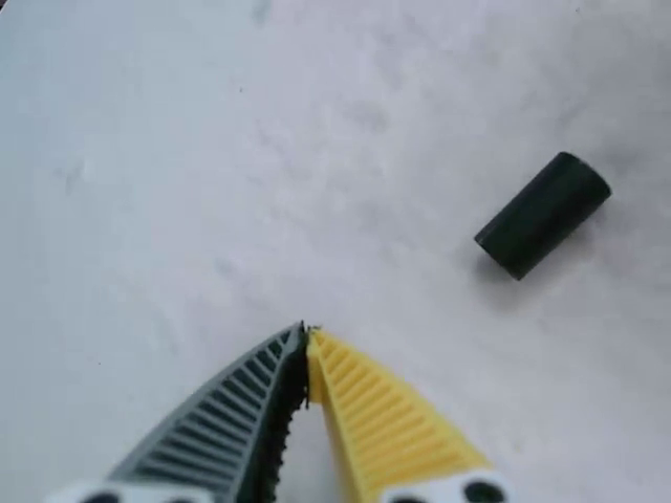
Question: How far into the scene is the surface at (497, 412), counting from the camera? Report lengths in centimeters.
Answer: 13.7 cm

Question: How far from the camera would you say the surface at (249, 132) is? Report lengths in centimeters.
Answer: 20.8 cm

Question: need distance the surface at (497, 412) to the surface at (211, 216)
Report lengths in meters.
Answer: 0.140 m

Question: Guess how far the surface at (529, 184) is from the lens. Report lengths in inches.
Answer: 5.3 in

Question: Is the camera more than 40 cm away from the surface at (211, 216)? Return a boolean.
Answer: False

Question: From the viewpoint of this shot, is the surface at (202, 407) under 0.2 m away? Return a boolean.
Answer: True

